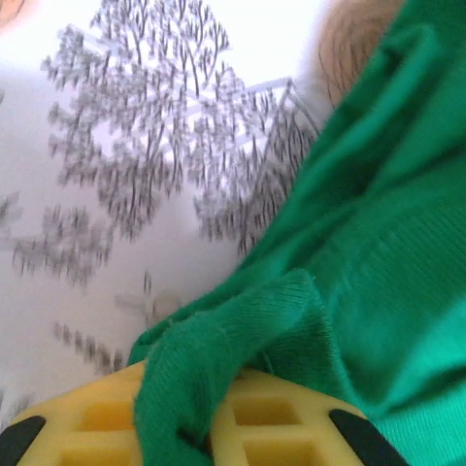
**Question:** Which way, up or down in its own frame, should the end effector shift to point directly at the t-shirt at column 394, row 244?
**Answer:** Up.

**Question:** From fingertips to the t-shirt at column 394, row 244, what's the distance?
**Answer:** 5.7 cm.

